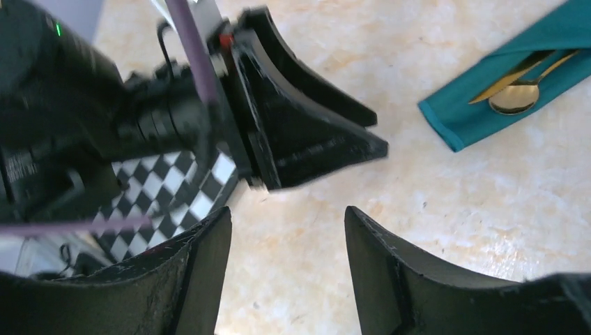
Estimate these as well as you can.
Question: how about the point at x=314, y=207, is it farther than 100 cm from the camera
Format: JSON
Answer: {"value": false}

